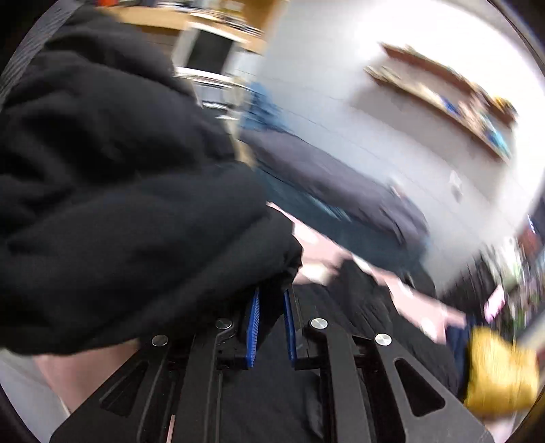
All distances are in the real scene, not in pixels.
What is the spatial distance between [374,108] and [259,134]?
940 millimetres

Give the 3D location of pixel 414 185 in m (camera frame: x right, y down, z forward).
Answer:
(1.062, -0.322, 1.211)

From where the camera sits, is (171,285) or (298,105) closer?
(171,285)

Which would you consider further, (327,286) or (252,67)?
(252,67)

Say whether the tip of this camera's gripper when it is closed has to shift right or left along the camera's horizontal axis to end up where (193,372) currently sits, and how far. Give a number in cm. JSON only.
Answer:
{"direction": "left", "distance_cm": 2.1}

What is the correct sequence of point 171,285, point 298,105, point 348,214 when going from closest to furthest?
point 171,285 < point 348,214 < point 298,105

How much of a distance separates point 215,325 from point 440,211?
1.633m

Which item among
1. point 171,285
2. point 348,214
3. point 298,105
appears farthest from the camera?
point 298,105

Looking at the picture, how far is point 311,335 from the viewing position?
0.223 ft

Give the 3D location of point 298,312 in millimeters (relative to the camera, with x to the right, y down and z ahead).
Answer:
(12, 34, 80)

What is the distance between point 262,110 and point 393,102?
3.384 feet

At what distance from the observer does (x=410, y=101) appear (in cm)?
103.9

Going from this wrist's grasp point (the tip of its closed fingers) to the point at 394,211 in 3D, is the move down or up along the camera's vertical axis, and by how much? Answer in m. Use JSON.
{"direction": "up", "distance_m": 0.120}

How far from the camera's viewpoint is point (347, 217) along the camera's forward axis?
3.156ft

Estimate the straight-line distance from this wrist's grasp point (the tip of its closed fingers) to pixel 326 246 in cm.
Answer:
44.2

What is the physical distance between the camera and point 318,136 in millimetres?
1671

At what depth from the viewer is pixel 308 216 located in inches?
43.66

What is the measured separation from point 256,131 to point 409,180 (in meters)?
1.187

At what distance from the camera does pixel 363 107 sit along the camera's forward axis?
132.0cm

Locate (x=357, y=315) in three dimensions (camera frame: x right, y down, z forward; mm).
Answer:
(157, 149, 317)

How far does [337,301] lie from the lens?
0.325 meters

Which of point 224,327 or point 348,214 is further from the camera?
point 348,214

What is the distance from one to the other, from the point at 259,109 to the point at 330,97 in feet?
2.197

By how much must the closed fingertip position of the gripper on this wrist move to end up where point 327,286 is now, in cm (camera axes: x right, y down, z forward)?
(10.4, 6.4, 21.4)

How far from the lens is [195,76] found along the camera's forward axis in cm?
72.8

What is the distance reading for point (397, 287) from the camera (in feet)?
1.621

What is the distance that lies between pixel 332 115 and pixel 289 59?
868 millimetres
